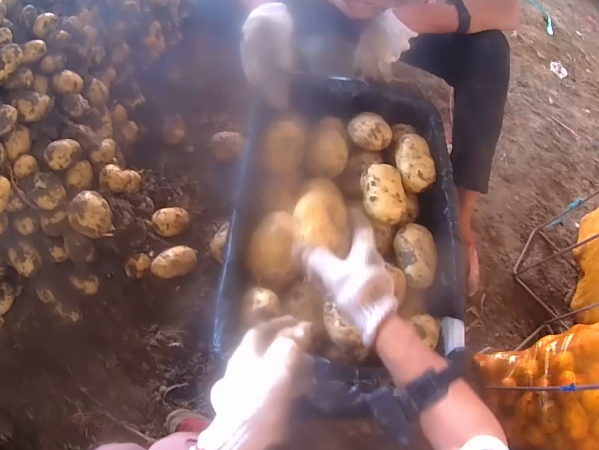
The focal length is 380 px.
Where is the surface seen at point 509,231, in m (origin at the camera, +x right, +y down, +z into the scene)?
(0.523, 0.009, 0.850)

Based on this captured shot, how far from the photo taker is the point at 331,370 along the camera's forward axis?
0.48 m

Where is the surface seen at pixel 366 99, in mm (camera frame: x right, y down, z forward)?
(128, -237, 690)

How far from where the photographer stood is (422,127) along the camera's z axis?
29.02 inches

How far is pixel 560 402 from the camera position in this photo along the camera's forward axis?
497 mm

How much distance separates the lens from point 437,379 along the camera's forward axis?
1.182ft

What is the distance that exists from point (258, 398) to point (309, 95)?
54.9 cm

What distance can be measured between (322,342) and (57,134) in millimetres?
712

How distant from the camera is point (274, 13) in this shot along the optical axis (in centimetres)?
50.0

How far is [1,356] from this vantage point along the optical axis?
0.63m

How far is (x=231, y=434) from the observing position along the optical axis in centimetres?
28.2

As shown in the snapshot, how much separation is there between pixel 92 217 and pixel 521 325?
1039mm

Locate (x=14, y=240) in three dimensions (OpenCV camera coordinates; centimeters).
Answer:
(-61.5, 2.6, 66.2)

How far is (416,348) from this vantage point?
15.11 inches

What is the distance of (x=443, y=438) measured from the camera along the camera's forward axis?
33.1 cm

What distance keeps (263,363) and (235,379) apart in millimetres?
29

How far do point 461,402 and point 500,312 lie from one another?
597 mm
